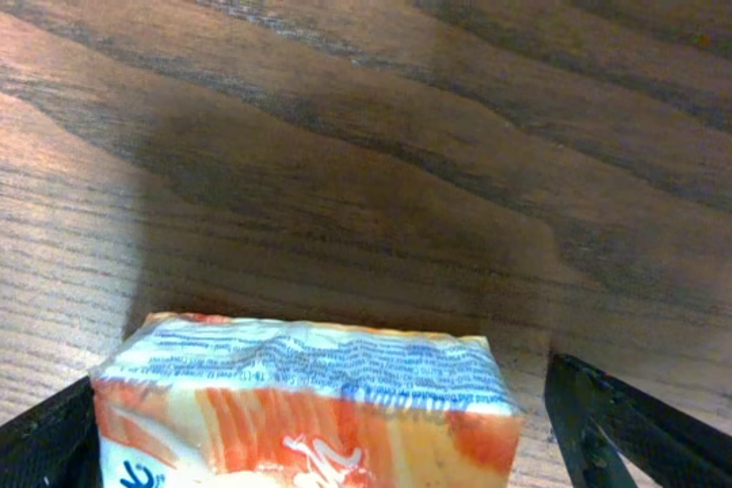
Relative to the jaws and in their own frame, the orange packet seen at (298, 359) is 0 cm to the left, 2 cm up and 1 cm back.
